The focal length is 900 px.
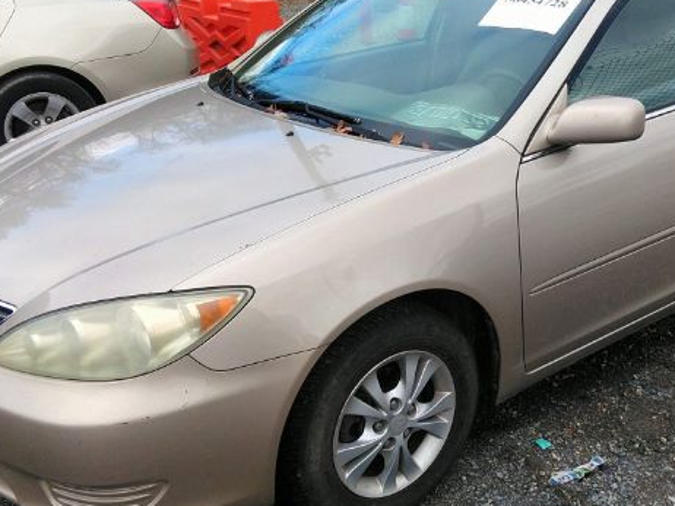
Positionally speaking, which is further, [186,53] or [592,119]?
[186,53]

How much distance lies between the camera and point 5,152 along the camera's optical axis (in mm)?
3329

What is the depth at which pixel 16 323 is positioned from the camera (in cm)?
232

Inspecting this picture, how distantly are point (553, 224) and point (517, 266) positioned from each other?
0.61 feet

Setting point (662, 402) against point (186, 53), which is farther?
point (186, 53)

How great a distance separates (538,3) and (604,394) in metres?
1.43

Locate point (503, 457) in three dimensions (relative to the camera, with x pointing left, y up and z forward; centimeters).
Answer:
(-55, -68, 296)

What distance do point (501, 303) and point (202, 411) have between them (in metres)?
0.96

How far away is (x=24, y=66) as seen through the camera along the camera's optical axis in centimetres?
561

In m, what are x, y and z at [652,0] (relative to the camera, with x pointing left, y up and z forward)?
(-1.11, 0.89, 3.11)

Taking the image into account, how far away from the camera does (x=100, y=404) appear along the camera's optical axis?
7.13 ft

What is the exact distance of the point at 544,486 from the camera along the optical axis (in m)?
2.80

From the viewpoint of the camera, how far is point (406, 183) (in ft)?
8.27

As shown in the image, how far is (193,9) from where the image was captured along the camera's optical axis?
23.5 feet

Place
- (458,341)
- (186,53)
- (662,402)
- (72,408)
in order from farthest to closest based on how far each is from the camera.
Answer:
(186,53) → (662,402) → (458,341) → (72,408)

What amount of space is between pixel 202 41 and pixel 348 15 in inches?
147

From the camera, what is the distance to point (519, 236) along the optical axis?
2.65 metres

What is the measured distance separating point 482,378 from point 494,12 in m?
1.26

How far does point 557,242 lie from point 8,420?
160 centimetres

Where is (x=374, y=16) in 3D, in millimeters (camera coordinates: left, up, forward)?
(-148, 914, 3510)

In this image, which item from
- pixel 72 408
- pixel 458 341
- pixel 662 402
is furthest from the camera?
pixel 662 402

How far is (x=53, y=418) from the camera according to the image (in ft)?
7.17

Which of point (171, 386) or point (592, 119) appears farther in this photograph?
point (592, 119)
